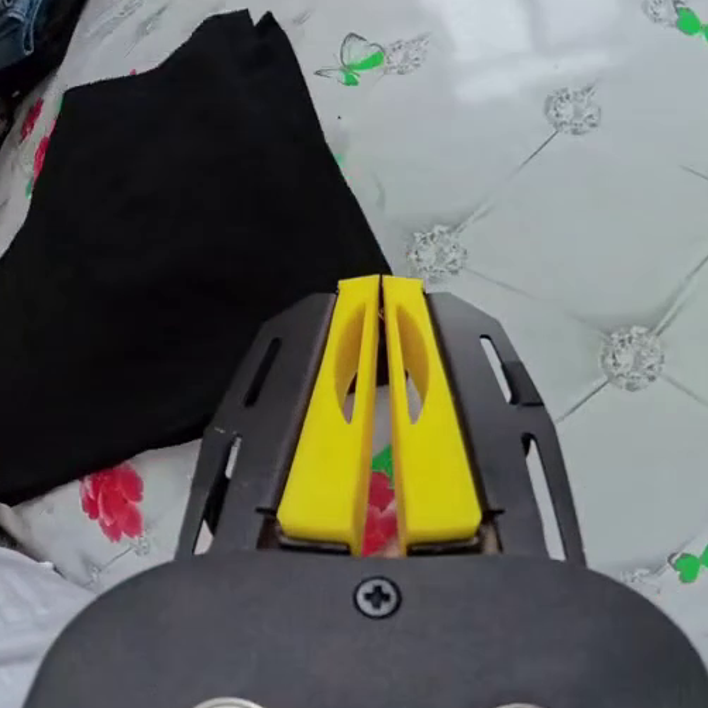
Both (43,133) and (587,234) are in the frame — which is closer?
(587,234)

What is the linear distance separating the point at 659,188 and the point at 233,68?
16.39 inches

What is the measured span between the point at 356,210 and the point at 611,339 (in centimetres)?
20.8

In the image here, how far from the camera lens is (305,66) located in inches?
12.28

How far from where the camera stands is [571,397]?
23.9 cm

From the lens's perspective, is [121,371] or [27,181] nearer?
[121,371]

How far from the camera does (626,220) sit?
0.218 metres

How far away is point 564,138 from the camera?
230mm

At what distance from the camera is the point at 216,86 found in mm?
343

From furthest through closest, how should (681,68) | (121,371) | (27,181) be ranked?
1. (27,181)
2. (121,371)
3. (681,68)

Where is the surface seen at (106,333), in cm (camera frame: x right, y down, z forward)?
(-28.2, -1.5, 40.1)

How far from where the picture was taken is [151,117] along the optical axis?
38.3cm

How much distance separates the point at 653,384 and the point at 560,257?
0.107 meters

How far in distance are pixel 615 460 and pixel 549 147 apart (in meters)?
0.223

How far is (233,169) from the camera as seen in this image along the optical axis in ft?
1.082

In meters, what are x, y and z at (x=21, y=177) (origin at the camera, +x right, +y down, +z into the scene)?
(-0.680, -0.324, 0.574)

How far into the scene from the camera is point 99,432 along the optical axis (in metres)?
0.424

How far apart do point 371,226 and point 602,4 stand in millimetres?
287

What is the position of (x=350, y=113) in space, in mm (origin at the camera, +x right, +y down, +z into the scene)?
(-4, -203, 294)

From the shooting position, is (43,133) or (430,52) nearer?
(430,52)

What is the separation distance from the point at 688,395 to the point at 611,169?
164mm

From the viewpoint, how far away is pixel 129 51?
0.436 meters

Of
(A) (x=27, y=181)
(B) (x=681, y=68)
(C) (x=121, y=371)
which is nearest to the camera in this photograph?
(B) (x=681, y=68)
